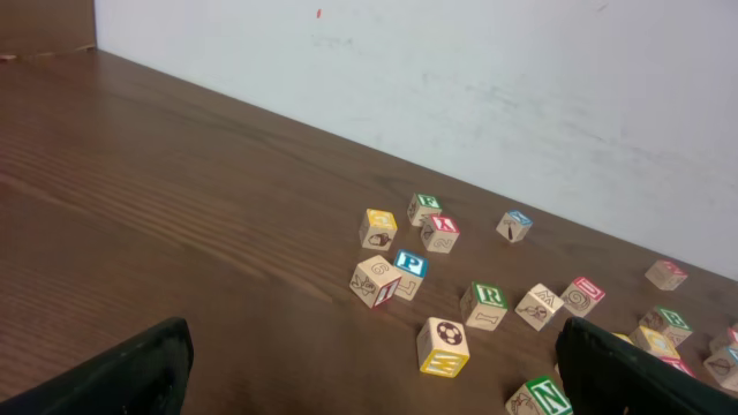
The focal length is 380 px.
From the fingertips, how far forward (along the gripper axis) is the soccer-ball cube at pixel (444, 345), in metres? About 0.134 m, forward only.
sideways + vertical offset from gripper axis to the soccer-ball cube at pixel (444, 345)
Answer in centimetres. The gripper should go 5.4 cm right and 14.2 cm down.
